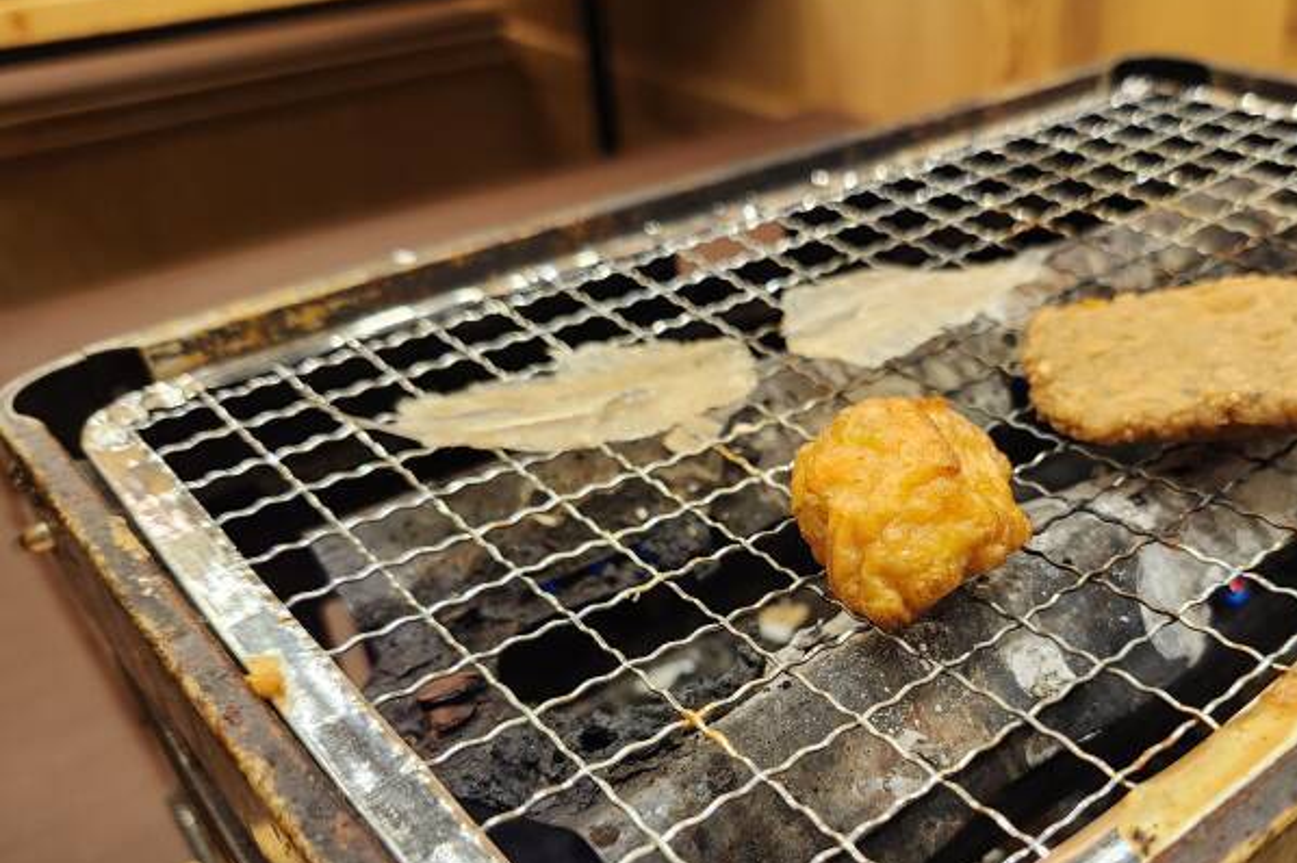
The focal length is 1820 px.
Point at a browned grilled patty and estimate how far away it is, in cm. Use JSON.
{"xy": [1246, 358], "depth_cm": 35.5}
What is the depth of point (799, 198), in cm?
42.4
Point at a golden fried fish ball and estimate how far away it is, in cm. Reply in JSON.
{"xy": [905, 506], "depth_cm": 29.9}
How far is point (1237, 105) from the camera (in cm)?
47.5
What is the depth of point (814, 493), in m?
0.31
